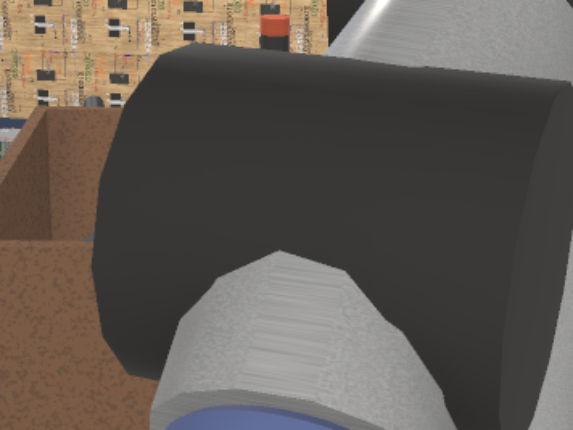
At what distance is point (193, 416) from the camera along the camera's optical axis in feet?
0.967

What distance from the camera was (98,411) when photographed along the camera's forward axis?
0.664 meters

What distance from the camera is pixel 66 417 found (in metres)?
0.665

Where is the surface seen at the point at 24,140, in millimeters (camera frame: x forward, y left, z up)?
(822, 175, 50)

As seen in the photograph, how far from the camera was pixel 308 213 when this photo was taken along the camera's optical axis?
0.994 feet

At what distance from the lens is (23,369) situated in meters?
0.654

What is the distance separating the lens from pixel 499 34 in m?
0.352

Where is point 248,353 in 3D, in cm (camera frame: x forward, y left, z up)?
(29.0, 0.9, -3.3)

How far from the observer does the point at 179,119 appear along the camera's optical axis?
324 mm

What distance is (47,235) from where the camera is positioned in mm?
915

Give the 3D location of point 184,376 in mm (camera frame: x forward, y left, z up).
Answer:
(299, 25, -39)

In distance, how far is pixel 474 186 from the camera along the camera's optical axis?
29.4cm
